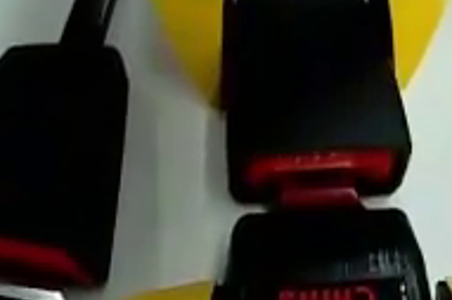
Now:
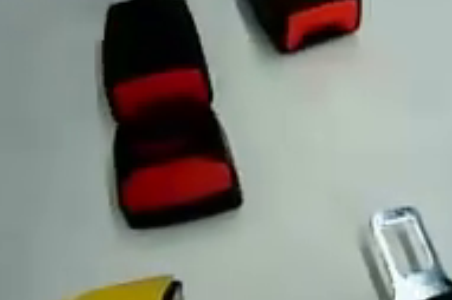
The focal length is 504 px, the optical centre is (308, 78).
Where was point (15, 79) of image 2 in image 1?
out of view
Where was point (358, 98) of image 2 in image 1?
out of view
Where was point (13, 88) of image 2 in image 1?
out of view
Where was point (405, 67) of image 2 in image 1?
out of view
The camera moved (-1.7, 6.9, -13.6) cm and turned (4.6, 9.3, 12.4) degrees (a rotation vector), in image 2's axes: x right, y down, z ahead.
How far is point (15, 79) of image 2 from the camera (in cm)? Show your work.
In image 1: out of view, so can't triangulate
Estimated depth ≈ 26.1 cm
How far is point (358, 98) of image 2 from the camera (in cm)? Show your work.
In image 1: out of view, so can't triangulate
Estimated depth ≈ 26.9 cm
